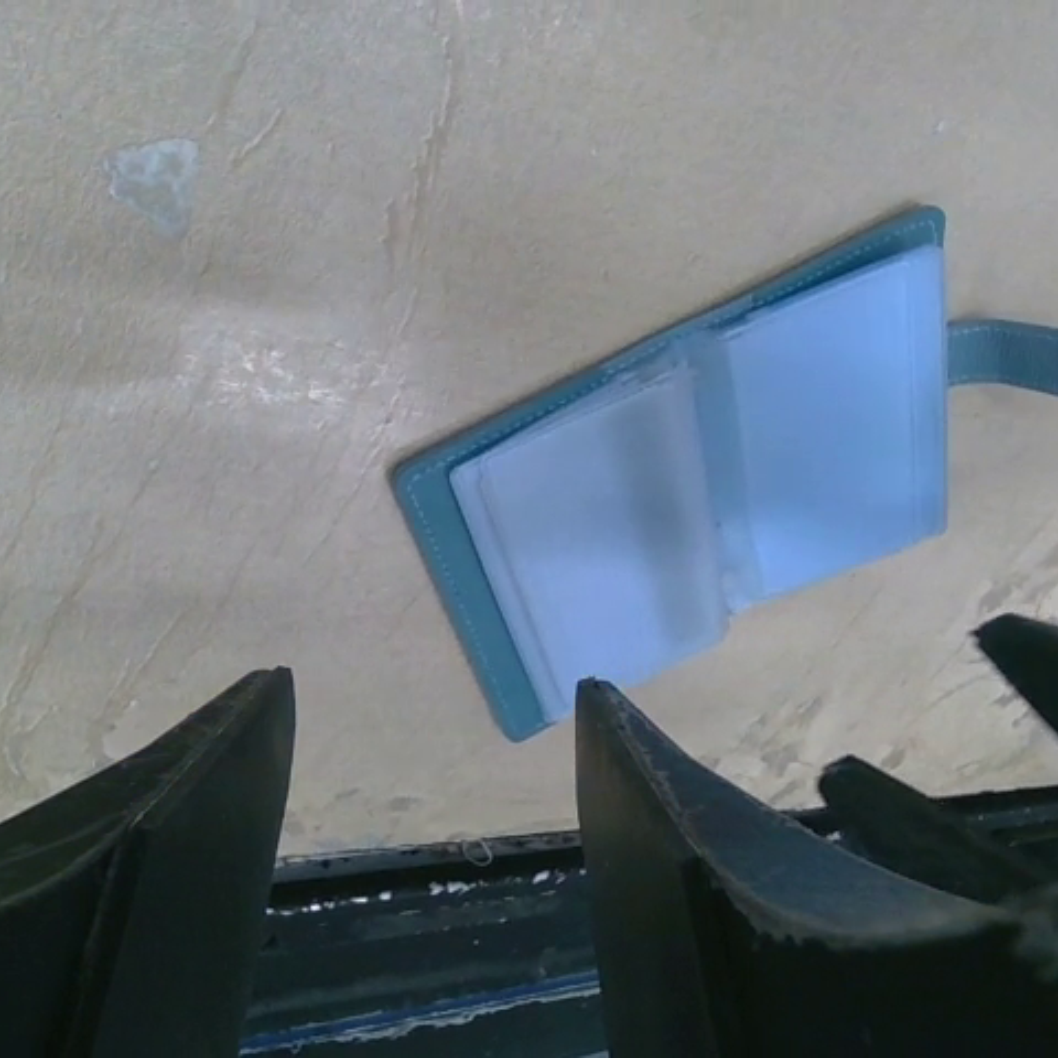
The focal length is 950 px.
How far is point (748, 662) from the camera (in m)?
0.318
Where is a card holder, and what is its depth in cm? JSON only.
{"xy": [724, 468], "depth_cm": 25.2}
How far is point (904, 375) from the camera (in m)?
0.254
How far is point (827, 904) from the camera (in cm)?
6.6
